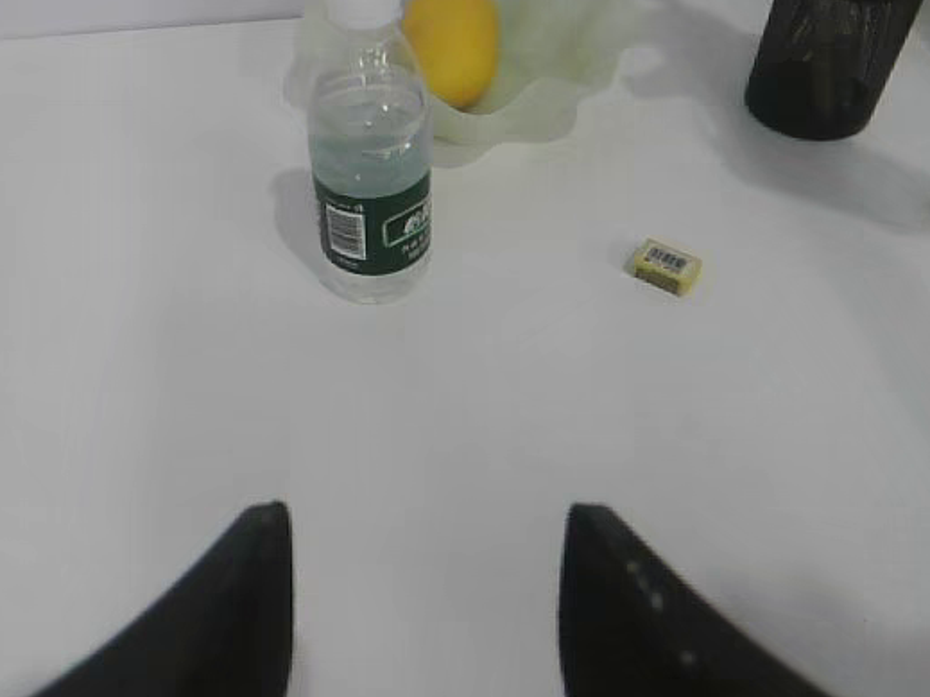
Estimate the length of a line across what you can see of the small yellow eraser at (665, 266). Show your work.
True size: about 3.5 cm
Edges: (635, 253), (695, 280)
Size in the image = sqrt((695 - 635)^2 + (280 - 253)^2) = 66 px
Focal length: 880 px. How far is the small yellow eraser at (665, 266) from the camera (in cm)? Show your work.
Distance from the camera = focal length * true size / size in the image = 880 * 3.5 / 66 = 46.7 cm
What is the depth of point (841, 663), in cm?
34.5
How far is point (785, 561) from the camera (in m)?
0.373
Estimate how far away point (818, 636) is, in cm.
35.2
